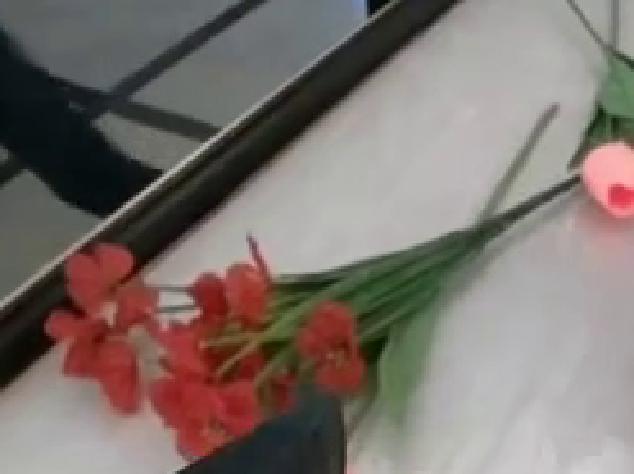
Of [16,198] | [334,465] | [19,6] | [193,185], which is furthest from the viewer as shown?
[19,6]

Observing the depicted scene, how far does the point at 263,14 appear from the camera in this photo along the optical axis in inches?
94.35

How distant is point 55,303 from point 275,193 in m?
0.128

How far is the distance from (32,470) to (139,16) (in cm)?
225.1

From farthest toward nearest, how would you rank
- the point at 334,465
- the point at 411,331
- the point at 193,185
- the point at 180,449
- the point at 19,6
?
the point at 19,6
the point at 193,185
the point at 411,331
the point at 180,449
the point at 334,465

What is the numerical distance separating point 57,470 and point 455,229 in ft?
0.703

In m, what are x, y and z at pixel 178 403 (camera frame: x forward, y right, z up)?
(0.303, -0.047, -0.059)

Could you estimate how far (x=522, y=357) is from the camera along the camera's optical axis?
35.7 cm

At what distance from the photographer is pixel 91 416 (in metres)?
0.365

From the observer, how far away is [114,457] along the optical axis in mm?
347

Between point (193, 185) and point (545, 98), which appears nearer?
point (193, 185)

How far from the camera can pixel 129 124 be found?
2038mm

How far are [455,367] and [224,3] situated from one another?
2.252 m

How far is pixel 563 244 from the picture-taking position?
40.9 centimetres

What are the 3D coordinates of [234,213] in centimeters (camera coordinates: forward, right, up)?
(45.7, -4.1, 1.2)

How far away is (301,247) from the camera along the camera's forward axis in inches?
16.93

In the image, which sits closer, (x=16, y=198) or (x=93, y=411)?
(x=93, y=411)

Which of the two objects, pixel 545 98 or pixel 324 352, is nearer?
pixel 324 352

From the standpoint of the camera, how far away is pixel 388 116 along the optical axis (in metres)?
0.514

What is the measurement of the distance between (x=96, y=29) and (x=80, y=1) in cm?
19.8

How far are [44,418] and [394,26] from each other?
0.346 meters

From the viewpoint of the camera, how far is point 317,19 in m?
2.342

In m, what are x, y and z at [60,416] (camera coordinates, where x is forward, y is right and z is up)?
(0.367, -0.105, -0.076)
